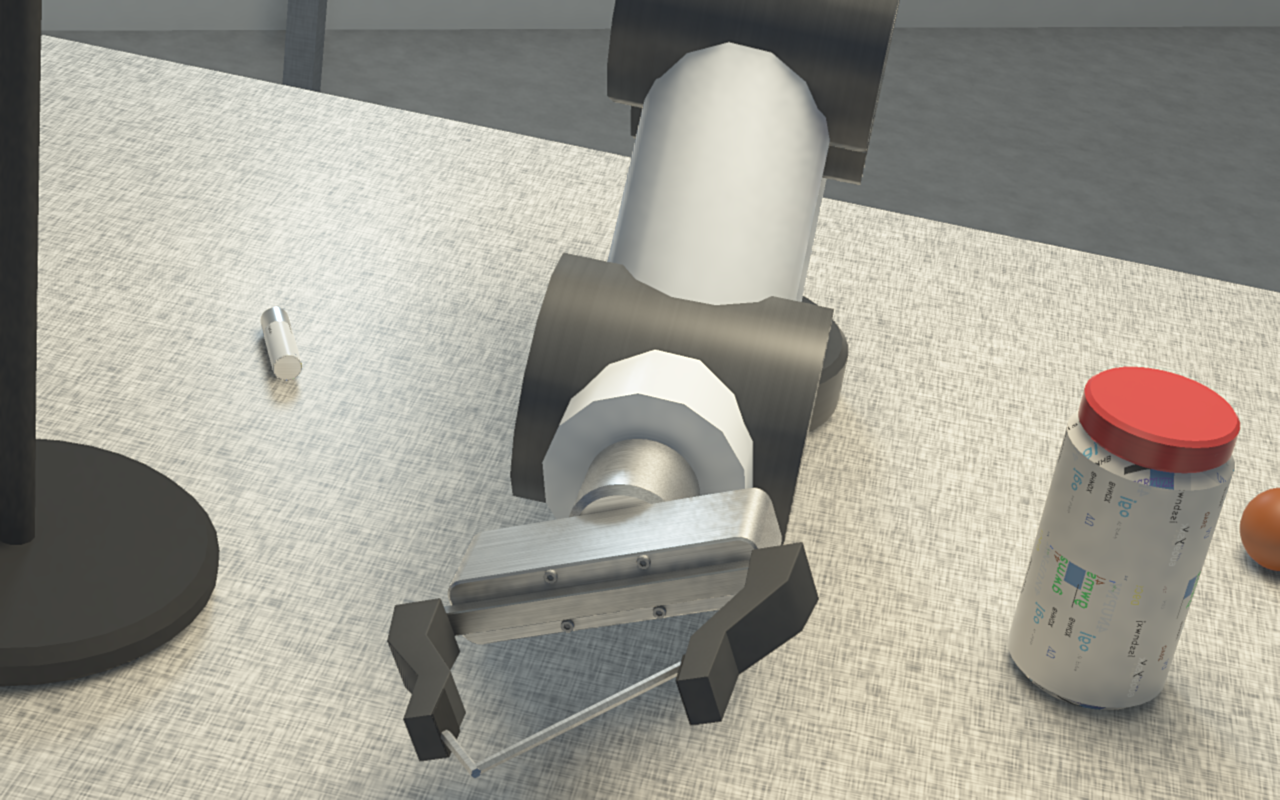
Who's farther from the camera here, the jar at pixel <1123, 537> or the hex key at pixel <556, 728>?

The jar.

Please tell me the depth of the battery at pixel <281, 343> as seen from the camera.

~1055mm.

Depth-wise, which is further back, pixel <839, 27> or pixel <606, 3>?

Pixel <606, 3>.

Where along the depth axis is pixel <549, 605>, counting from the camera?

~750mm.

